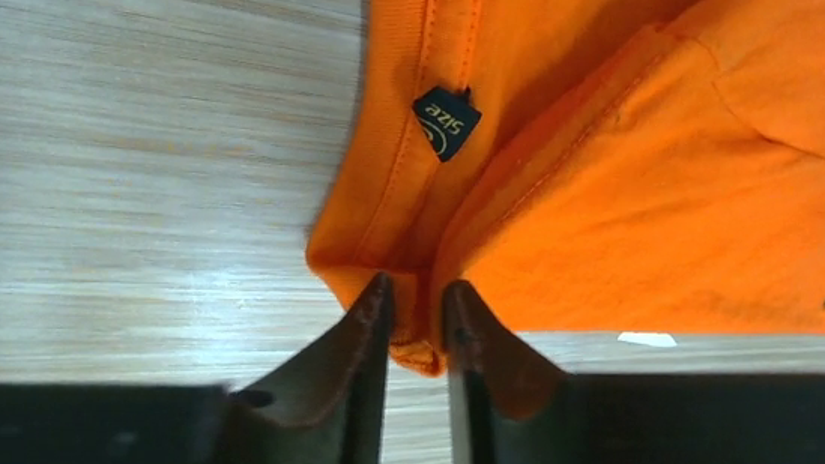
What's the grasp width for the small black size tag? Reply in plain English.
The real-world width of the small black size tag is close to 0.5 inches.

